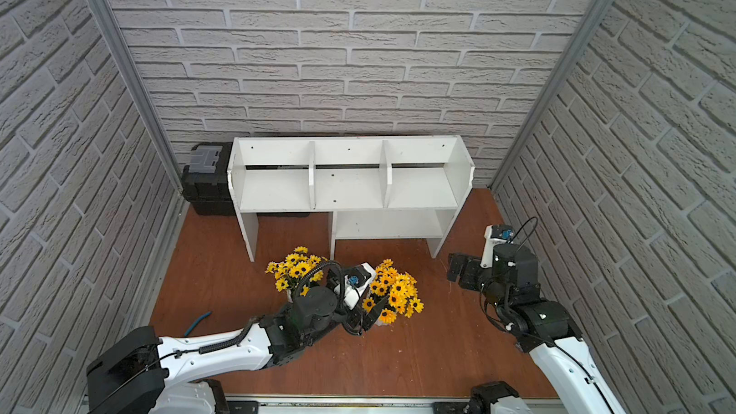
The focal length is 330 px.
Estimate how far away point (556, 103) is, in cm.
95.7
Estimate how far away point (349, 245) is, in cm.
107.0
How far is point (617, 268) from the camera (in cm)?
75.0
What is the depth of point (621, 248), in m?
0.74
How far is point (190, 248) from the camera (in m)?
1.07
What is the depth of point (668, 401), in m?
0.65
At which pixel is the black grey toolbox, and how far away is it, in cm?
(205, 181), 102.6 cm
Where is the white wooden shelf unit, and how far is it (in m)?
(374, 186), 0.894 m
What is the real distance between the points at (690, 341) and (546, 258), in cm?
39.8
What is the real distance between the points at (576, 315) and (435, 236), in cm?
40.8
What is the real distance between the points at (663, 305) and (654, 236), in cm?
13.6
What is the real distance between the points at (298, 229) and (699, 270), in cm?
91.5
